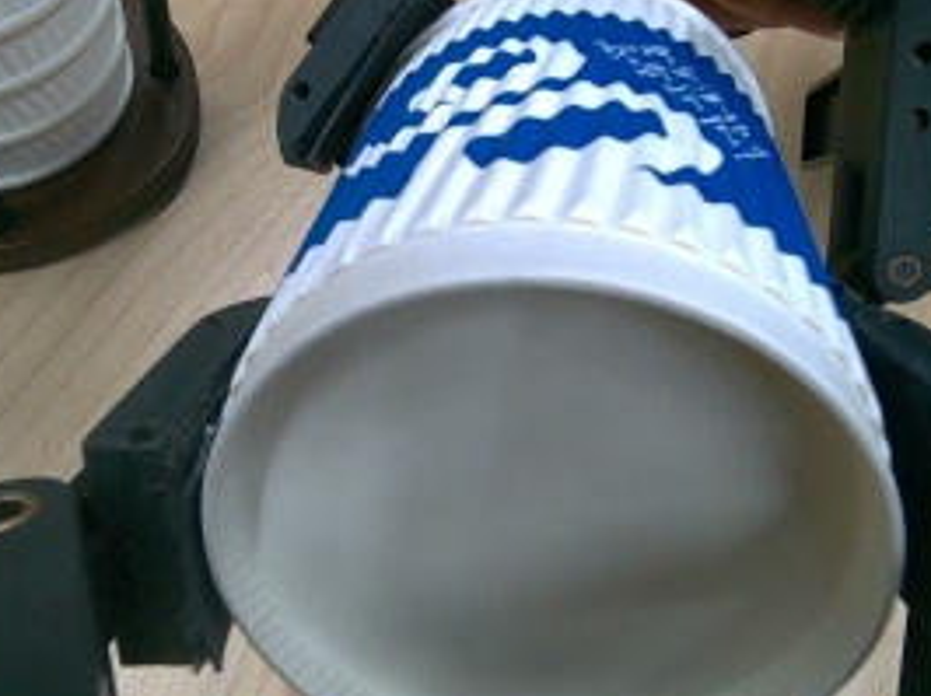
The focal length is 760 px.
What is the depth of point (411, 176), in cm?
6.8
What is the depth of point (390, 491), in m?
0.067
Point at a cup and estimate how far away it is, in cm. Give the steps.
Location: (551, 498)
Opposite edges: (250, 348), (852, 348)
Apparent span = 852 - 250 = 602 px
Actual span ~ 4.8 cm
Depth = focal length * actual span / apparent span = 760 * 4.8 / 602 = 6.1 cm
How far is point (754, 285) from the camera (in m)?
0.057
